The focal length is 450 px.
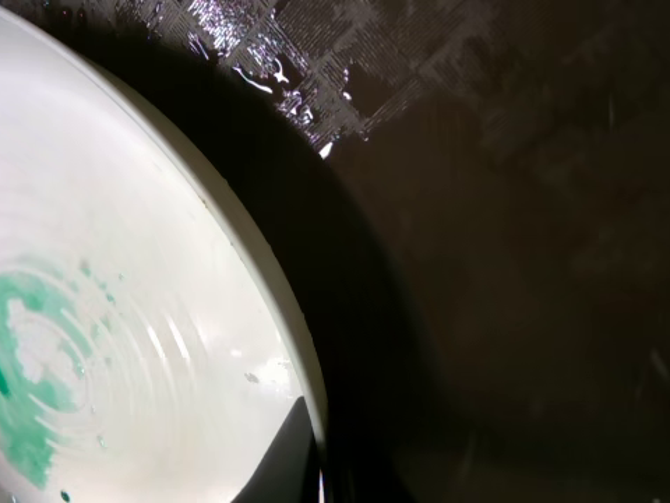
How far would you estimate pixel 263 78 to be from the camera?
8.3cm

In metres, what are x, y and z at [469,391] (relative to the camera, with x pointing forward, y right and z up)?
(0.089, 0.026, -0.027)

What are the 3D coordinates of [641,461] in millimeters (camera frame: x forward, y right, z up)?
(82, 55, -38)

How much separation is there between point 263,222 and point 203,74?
0.101ft

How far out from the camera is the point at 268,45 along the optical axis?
0.08m

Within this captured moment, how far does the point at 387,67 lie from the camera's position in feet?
0.25

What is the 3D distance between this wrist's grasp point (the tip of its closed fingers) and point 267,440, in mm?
19

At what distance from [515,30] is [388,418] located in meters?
0.08

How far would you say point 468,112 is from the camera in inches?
2.89

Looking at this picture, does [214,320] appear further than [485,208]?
Yes

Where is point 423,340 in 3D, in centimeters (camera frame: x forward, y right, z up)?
(8.9, 1.7, -1.7)

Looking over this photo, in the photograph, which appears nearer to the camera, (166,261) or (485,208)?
(485,208)

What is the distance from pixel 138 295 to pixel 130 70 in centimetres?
5.0

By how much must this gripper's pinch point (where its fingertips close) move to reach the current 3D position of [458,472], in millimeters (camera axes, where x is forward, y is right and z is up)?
(1, 28, -12)

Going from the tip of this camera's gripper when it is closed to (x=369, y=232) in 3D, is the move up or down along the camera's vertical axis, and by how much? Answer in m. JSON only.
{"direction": "up", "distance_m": 0.038}

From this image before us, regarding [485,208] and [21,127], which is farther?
[21,127]

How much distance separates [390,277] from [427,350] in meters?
0.02

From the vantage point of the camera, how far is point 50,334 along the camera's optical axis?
0.403ft

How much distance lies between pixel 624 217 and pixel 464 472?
0.06 meters

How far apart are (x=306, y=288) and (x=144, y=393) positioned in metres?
0.06

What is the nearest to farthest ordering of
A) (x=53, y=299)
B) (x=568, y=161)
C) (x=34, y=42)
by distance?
1. (x=568, y=161)
2. (x=34, y=42)
3. (x=53, y=299)

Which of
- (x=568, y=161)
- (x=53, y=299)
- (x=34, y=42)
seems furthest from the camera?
(x=53, y=299)

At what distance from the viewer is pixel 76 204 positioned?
0.10 m

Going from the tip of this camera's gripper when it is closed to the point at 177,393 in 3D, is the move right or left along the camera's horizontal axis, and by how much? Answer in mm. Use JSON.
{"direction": "left", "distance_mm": 37}

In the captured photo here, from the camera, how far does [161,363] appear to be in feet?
0.36

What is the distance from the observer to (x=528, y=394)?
0.09 m

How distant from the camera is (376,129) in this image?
7.9 centimetres
